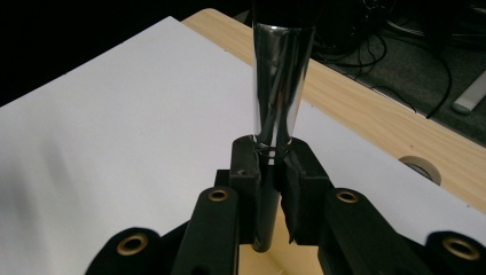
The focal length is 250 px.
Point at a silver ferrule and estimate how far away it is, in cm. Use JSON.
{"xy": [282, 42], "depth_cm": 6.5}
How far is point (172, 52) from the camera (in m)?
0.473
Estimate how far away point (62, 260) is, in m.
0.277
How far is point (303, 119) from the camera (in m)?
0.337
